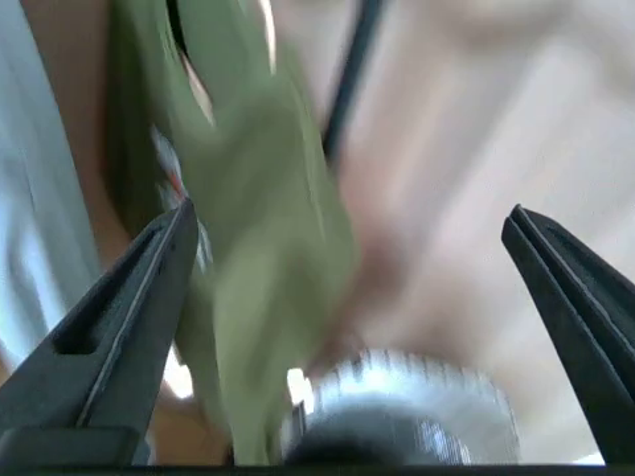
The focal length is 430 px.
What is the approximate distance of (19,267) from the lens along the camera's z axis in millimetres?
269

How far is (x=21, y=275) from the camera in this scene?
0.891 feet

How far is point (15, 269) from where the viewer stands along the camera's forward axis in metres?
0.269

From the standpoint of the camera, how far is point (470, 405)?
732 mm

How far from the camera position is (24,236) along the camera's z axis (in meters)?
0.260

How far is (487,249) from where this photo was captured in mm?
606

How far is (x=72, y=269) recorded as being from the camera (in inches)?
11.44

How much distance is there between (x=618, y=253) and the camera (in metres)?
0.551
